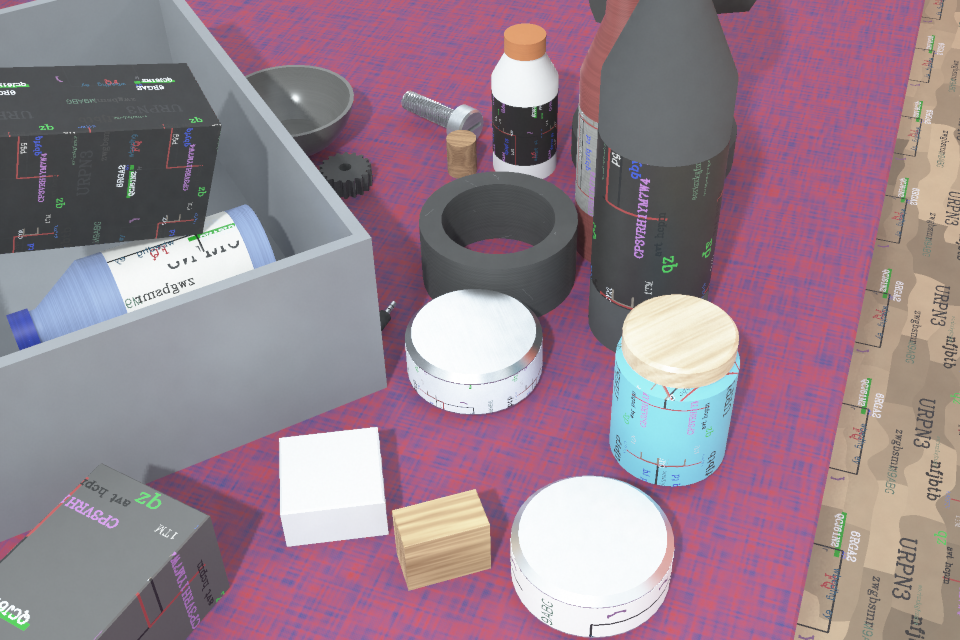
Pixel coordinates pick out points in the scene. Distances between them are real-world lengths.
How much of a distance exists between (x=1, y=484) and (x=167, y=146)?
21.0 cm

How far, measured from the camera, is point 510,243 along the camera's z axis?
861 millimetres

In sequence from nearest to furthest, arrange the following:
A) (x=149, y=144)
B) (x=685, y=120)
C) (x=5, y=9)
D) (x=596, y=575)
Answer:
1. (x=596, y=575)
2. (x=685, y=120)
3. (x=149, y=144)
4. (x=5, y=9)

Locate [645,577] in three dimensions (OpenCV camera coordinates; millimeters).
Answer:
(83, 129, 607)

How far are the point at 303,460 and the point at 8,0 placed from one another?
69.9 cm

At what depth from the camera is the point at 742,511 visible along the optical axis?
0.680m

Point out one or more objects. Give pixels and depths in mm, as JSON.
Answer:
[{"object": "jar", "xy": [674, 389], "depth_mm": 640}]

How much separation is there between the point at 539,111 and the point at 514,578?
374 mm

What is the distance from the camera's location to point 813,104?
984mm

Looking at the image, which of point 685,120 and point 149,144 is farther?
point 149,144

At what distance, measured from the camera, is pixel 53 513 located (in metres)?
0.610

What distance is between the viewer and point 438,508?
63.7 cm

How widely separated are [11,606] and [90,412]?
4.69 inches

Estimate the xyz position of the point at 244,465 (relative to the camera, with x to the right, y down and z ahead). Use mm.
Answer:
(-139, 86, 713)

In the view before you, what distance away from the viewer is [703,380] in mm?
635

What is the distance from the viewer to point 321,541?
0.669 metres

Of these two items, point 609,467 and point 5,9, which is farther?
point 5,9

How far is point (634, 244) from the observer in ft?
2.334
